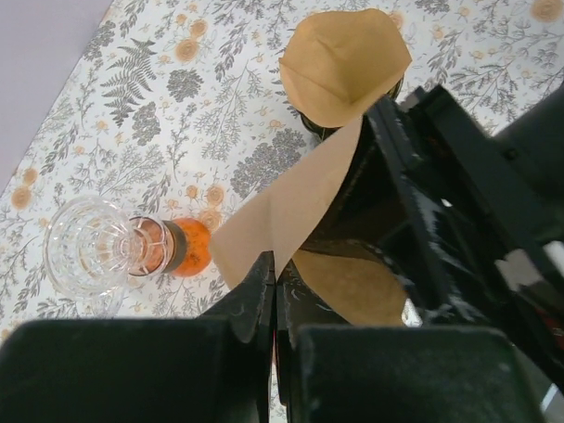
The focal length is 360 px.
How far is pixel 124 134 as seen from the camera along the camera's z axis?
0.601 meters

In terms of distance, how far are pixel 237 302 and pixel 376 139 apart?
0.083 m

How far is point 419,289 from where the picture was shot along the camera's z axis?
98 millimetres

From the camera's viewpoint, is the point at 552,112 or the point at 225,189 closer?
the point at 552,112

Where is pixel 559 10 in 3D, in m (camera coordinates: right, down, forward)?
(0.379, -0.274, 0.492)

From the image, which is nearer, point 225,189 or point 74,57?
point 225,189

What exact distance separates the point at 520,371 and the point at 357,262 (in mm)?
141

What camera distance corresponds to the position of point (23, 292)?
0.607 m

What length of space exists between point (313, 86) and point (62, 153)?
0.495 m

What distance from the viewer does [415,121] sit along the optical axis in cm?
13.8

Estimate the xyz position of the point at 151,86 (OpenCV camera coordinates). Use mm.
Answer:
(-218, -209, 601)

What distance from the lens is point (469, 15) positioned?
1.688ft

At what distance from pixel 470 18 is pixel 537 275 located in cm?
56.3

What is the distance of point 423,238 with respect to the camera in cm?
9.5

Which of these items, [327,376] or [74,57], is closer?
[327,376]

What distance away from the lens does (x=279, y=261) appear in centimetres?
12.7

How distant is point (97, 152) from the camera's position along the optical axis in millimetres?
607
